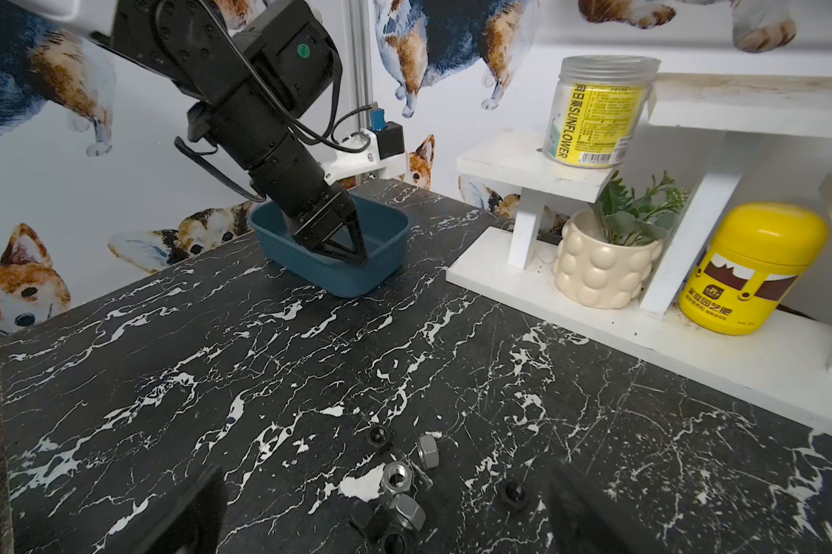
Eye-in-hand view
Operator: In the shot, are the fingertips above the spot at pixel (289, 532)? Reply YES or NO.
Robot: YES
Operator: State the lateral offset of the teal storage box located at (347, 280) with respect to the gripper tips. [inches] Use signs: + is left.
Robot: +2.1
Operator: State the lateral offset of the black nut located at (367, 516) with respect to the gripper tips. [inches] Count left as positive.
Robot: +0.6
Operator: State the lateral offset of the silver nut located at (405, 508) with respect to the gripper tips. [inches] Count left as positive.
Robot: -0.5
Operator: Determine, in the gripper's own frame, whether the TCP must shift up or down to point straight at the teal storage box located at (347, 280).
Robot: down
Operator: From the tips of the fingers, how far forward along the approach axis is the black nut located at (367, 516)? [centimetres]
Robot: 8.7
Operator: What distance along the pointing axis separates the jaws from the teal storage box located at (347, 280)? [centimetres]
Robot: 34.3
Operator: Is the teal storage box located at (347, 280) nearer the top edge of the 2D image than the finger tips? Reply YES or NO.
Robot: YES
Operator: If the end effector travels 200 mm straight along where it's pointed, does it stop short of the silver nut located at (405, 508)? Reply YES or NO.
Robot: NO
